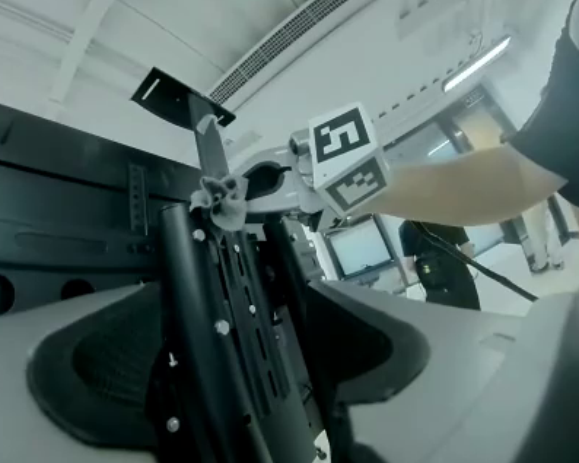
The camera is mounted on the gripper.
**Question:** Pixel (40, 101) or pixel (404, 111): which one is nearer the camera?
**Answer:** pixel (40, 101)

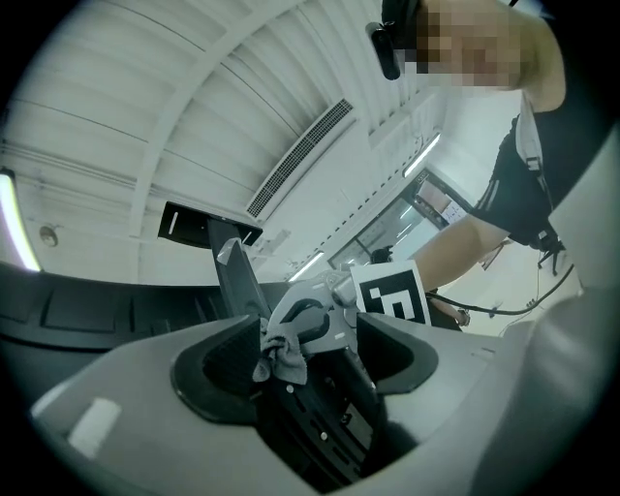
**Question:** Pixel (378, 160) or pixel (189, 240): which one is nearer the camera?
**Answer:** pixel (189, 240)

